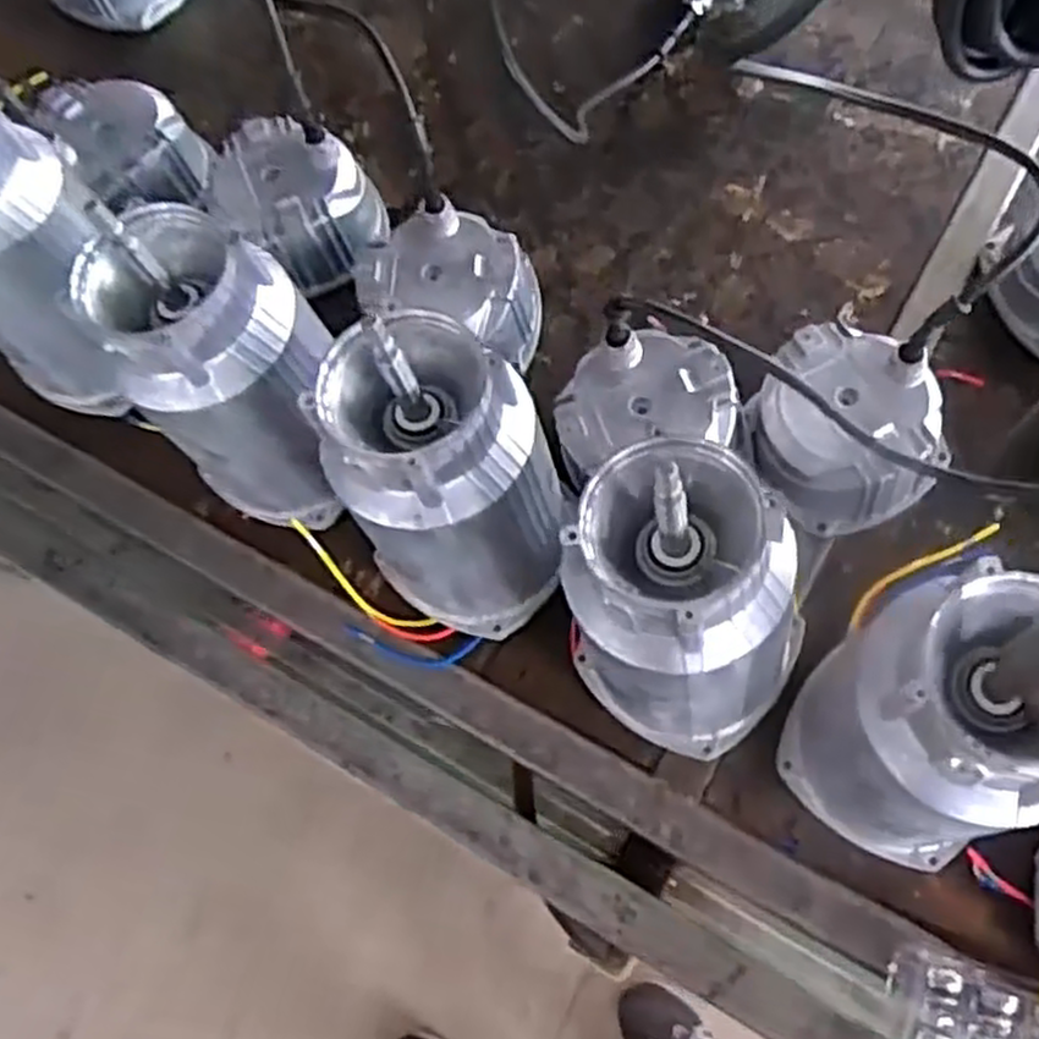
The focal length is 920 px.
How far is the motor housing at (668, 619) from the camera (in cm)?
52.4
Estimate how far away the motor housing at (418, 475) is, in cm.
55.6
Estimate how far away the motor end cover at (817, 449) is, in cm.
63.5
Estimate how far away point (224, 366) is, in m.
0.53
